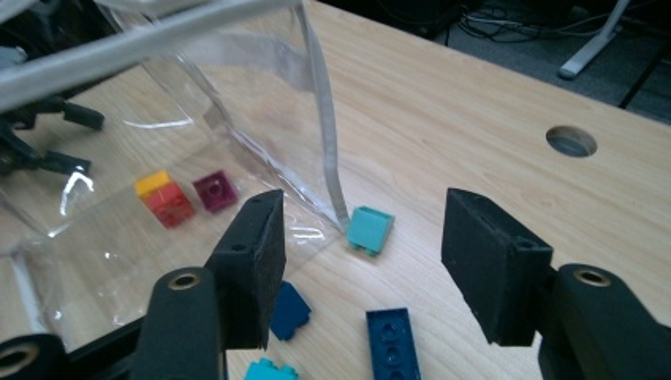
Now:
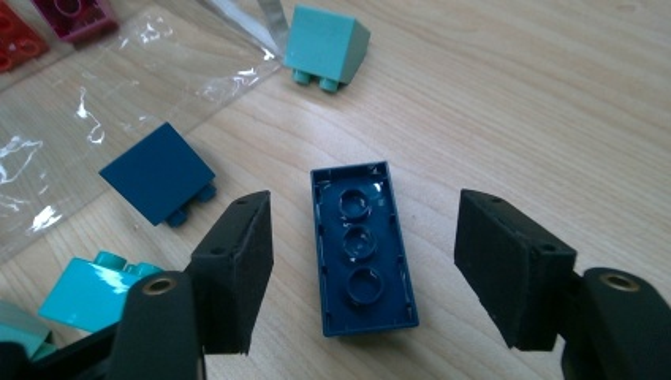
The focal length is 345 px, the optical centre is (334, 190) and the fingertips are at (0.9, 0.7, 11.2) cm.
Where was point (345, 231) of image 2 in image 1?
[385, 348]
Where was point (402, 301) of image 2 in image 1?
out of view
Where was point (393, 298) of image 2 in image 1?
out of view
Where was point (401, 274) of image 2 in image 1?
[416, 376]
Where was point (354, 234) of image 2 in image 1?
[390, 350]
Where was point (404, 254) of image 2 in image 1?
[417, 363]
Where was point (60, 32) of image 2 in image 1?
[207, 206]
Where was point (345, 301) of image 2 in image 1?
out of view
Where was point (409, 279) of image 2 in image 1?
[420, 379]
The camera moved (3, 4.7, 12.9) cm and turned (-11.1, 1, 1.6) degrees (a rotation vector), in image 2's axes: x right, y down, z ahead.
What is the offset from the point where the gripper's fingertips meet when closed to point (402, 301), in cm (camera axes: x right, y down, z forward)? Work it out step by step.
Same point in image 1: out of view, so can't triangulate
Depth by eye ≈ 12.0 cm
Right of the camera = (x - centre x) * depth / focal length = (402 - 334) * 12.0 / 345 = 2.4 cm
Down from the camera = (y - centre y) * depth / focal length = (301 - 190) * 12.0 / 345 = 3.9 cm
From the fingertips = (right, down, depth) - fingertips = (2.4, 3.9, 12.0) - (0.9, 0.7, 11.2) = (1.5, 3.2, 0.8) cm
Would the fingertips close on that exact spot? no
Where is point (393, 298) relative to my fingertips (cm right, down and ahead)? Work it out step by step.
Same point in image 1: out of view, so can't triangulate
Depth by eye ≈ 12.0 cm
Right of the camera = (x - centre x) * depth / focal length = (393 - 334) * 12.0 / 345 = 2.1 cm
Down from the camera = (y - centre y) * depth / focal length = (298 - 190) * 12.0 / 345 = 3.8 cm
From the fingertips = (right, down, depth) - fingertips = (2.1, 3.8, 12.0) - (0.9, 0.7, 11.2) = (1.2, 3.1, 0.8) cm
Would the fingertips close on that exact spot? no
